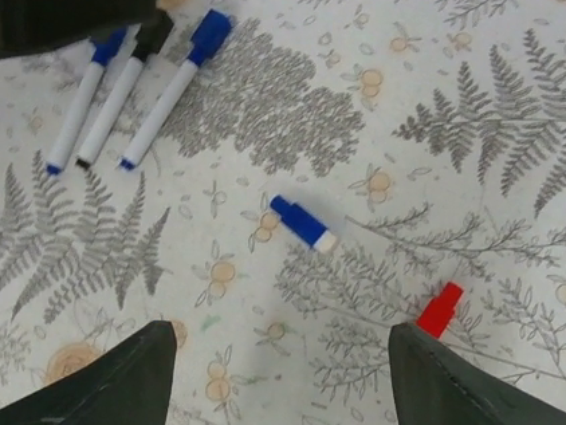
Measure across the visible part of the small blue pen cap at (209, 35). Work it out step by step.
Real span ≈ 3.1 cm
Opposite edges: (192, 61), (223, 15)
Span in pixels = √((223 − 192)² + (61 − 15)²) = 55 px
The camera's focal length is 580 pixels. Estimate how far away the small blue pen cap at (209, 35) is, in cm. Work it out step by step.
Depth = focal length × real span ÷ span in pixels = 580 × 3.1 ÷ 55 = 32.7 cm
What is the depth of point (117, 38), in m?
0.345
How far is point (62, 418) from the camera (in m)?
0.084
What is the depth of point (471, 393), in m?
0.094
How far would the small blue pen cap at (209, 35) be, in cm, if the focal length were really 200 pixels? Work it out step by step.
Depth = focal length × real span ÷ span in pixels = 200 × 3.1 ÷ 55 = 11.3 cm
